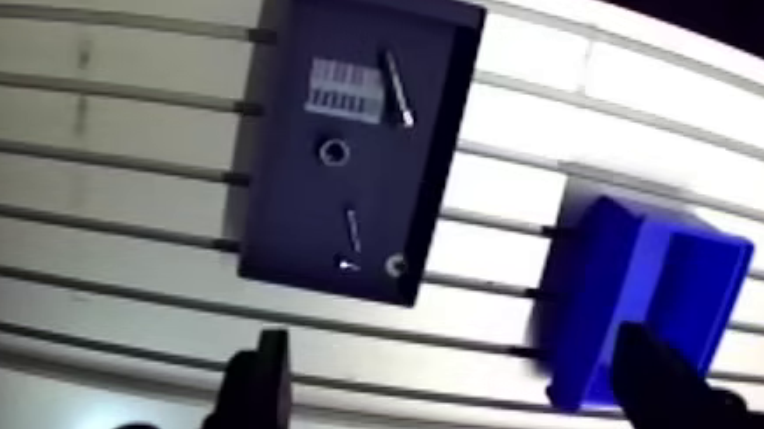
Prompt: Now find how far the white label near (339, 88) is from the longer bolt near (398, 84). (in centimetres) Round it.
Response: 4 cm

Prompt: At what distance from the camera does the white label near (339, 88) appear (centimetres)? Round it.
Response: 43 cm

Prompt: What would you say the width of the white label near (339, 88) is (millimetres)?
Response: 36 mm

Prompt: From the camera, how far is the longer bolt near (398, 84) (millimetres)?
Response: 424 mm

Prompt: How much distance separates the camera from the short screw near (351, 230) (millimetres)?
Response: 465 mm

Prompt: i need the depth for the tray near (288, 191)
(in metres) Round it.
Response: 0.46 m

